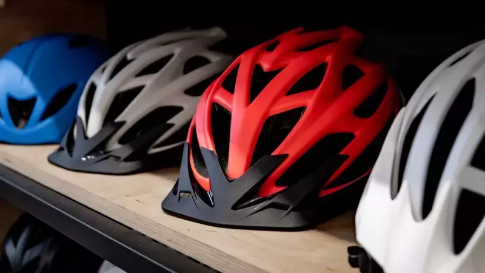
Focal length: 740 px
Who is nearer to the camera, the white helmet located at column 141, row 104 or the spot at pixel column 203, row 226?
spot at pixel column 203, row 226

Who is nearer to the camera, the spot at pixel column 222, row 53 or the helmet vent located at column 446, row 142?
helmet vent located at column 446, row 142

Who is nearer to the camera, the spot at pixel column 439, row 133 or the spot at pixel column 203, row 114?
spot at pixel column 439, row 133

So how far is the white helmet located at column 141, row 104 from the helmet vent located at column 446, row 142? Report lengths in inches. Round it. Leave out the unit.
16

